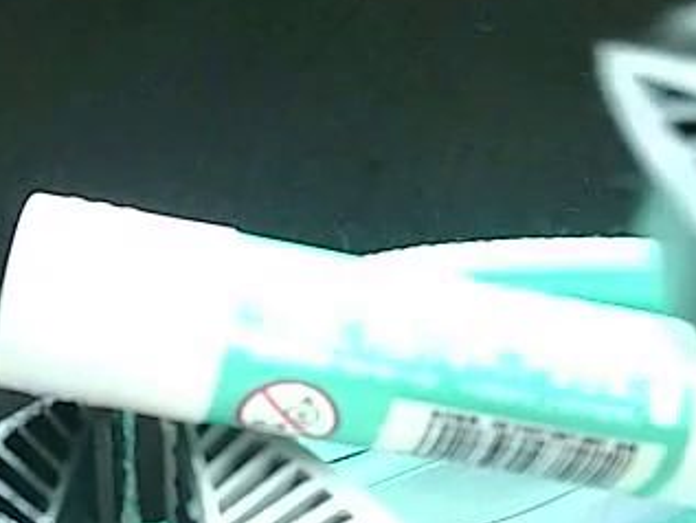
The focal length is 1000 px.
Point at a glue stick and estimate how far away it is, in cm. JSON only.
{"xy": [176, 319], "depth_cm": 10.5}
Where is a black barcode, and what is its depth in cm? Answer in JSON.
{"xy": [455, 436], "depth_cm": 10.9}
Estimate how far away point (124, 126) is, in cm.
42.3
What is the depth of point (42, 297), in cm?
10.6
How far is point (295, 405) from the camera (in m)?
0.107
